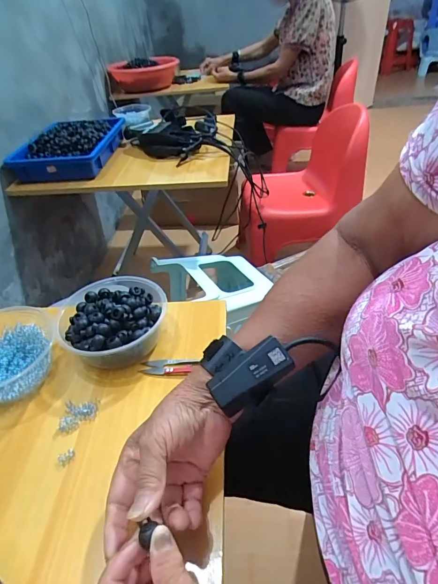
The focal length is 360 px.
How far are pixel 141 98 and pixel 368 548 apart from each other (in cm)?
187.8

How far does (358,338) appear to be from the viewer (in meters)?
0.238

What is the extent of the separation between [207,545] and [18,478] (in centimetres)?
20.6

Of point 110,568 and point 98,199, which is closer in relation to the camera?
point 110,568

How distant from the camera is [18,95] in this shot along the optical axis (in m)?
1.022

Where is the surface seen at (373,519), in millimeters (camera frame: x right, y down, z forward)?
(100, 146, 234)

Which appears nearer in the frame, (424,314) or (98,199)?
(424,314)

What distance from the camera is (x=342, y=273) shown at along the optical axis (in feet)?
1.058

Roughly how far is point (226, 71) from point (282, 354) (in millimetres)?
1904

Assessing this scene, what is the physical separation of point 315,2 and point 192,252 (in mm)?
1167

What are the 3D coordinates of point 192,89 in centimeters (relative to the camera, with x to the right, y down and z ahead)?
(-13.4, -100.7, 180.3)

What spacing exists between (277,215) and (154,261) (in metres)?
0.414

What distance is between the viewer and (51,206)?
44.54 inches

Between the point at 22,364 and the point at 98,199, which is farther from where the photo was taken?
the point at 98,199

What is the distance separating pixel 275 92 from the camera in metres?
1.835

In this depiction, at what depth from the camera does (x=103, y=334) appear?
0.434 metres

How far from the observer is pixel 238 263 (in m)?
1.049

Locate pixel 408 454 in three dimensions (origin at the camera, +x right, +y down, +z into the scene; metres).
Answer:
(0.099, 0.085, 0.190)

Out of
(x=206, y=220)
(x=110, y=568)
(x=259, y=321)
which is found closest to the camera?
(x=110, y=568)

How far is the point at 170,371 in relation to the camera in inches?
17.97

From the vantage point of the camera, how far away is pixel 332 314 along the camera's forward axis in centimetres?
32.5

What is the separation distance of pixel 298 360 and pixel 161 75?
166.7 centimetres

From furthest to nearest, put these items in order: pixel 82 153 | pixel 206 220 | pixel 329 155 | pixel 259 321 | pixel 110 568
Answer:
1. pixel 206 220
2. pixel 329 155
3. pixel 82 153
4. pixel 259 321
5. pixel 110 568
